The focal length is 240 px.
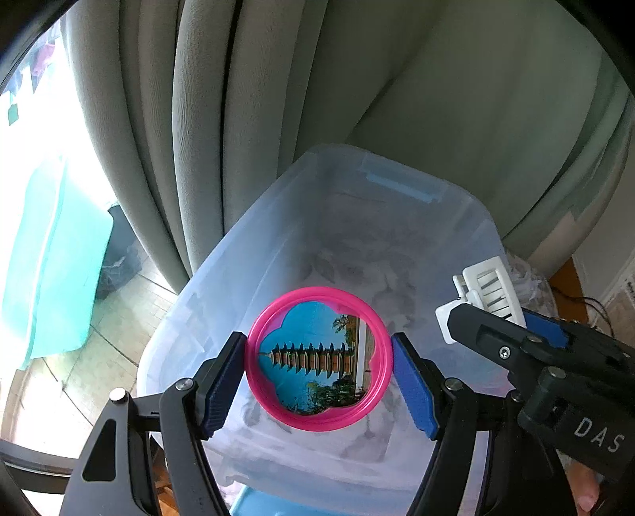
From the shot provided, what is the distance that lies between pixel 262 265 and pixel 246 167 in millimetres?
80

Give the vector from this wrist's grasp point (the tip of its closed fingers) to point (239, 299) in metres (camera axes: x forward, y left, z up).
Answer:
(0.037, 0.055, 0.016)

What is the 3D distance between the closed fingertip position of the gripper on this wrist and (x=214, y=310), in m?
0.063

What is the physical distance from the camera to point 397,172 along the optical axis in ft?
0.809

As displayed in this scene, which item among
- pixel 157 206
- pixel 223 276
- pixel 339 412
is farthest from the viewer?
pixel 157 206

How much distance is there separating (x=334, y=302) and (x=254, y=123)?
13.5cm

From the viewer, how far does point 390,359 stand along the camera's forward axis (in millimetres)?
106

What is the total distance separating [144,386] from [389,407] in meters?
0.243

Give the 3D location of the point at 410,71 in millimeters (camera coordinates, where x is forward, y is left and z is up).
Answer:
(256, -141, 303)

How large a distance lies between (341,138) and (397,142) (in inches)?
3.90

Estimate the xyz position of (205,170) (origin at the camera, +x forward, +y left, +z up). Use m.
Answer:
(0.155, 0.082, 0.074)

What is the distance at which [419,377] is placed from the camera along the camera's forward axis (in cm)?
8.0

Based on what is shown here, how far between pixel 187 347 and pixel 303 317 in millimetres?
65

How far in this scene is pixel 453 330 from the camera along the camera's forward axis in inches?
5.28

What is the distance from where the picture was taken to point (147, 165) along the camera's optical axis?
0.175m

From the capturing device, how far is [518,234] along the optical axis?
41.5 centimetres

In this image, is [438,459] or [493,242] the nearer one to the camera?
[438,459]

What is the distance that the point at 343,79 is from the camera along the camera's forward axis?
277 millimetres

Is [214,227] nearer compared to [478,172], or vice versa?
[214,227]

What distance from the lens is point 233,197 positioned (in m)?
0.184

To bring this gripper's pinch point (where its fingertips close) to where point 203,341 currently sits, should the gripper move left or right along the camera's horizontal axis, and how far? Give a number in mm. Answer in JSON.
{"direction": "left", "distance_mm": 66}

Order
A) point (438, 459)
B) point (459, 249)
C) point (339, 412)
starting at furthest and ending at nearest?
point (459, 249), point (339, 412), point (438, 459)

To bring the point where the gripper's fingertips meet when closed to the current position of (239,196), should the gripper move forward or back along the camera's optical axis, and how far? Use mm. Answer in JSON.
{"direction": "forward", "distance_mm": 55}

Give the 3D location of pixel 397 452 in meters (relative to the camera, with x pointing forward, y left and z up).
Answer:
(0.202, -0.087, -0.195)

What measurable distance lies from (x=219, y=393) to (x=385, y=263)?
33.4cm

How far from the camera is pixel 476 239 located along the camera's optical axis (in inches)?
8.55

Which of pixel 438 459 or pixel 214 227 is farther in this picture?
pixel 214 227
